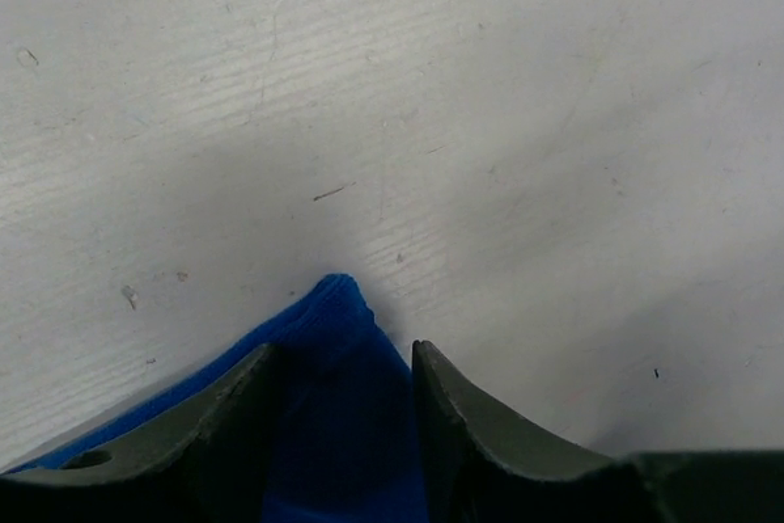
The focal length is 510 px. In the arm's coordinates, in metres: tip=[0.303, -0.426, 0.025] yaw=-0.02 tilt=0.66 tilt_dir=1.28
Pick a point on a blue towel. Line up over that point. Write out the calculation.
Blue towel: pixel (344, 509)
Going straight down, the gripper lands at: (344, 342)
Offset right in the image ~ -0.001 m
Offset up in the image ~ -0.057 m
Image right, in the arm's axes = (cos(yaw), sin(yaw)) = (cos(-0.02), sin(-0.02)) = (1.000, -0.020)
Image up, in the arm's axes = (-sin(yaw), cos(yaw)) = (0.020, 1.000)
Move = offset right * image right + offset up * image up = -0.001 * (1.000, -0.020) + (-0.057) * (0.020, 1.000) = (-0.002, -0.057) m
Goal = tip + move = (0.303, -0.426) + (-0.002, -0.057) = (0.301, -0.483) m
Distance to move = sqrt((-0.002)**2 + (-0.057)**2) = 0.057 m
Lined up before moving (within 0.02 m)? 0.057 >= 0.02, so no
